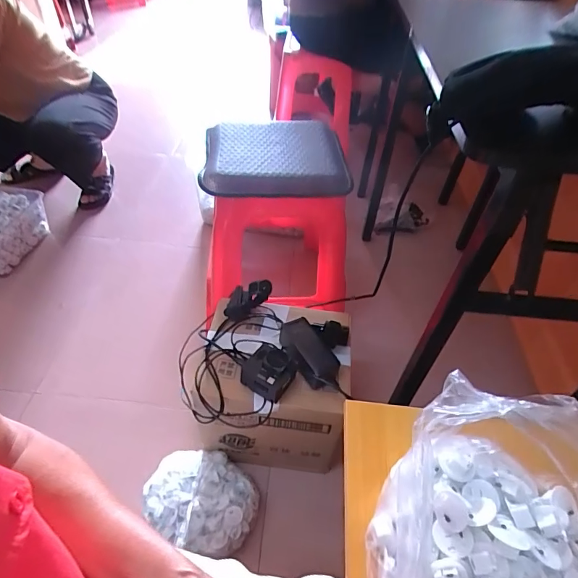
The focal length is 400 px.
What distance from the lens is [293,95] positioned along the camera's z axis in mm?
2023

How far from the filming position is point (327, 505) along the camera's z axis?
0.894 metres

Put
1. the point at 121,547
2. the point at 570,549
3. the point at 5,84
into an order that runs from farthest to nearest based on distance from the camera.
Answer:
the point at 5,84, the point at 570,549, the point at 121,547

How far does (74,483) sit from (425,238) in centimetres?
126.5

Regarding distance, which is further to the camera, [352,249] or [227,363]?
[352,249]

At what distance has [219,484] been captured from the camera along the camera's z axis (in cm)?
81.3

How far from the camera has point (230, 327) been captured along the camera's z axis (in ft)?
2.702

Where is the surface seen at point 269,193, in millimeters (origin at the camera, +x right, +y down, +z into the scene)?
(-41, -202, 859)

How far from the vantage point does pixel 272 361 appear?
2.271 ft

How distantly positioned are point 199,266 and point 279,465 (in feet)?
2.559

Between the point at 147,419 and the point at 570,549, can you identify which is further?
the point at 147,419

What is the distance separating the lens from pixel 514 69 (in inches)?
16.94

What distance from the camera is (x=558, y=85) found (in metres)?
0.454

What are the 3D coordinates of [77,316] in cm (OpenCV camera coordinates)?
(-75.8, 10.0, 145.3)

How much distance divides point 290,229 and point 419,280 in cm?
49.3

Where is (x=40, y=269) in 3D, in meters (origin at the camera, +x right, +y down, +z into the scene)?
(-0.918, -0.074, 1.498)

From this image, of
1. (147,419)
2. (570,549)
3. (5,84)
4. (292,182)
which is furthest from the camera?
(5,84)

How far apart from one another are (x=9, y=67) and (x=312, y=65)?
1078mm

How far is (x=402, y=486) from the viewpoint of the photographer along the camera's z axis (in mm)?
380

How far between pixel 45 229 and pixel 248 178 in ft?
3.183

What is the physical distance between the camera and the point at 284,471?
0.926m

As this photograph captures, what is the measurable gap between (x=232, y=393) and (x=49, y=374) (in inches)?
39.55

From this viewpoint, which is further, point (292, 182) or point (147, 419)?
point (147, 419)
